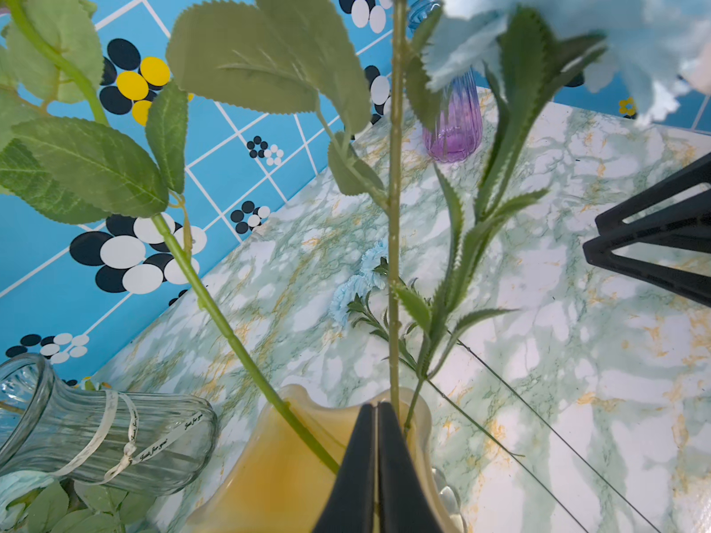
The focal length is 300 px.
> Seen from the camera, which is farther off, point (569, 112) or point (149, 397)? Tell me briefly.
Seen from the camera, of point (569, 112) and point (149, 397) the further one is point (569, 112).
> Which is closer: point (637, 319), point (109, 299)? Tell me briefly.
Of point (637, 319) and point (109, 299), the camera is closer to point (637, 319).
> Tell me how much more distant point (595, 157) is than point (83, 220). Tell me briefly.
From the viewpoint, point (595, 157) is farther than point (83, 220) by approximately 287 mm.
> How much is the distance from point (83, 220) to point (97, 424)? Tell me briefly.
Measured in 3D, the distance from point (83, 220) to point (97, 424) is 247 mm.
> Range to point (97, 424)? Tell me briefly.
Point (97, 424) lies at roughly 300 mm from the camera.
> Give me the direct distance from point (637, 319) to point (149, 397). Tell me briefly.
distance from point (637, 319) to point (149, 397) is roughly 552 mm
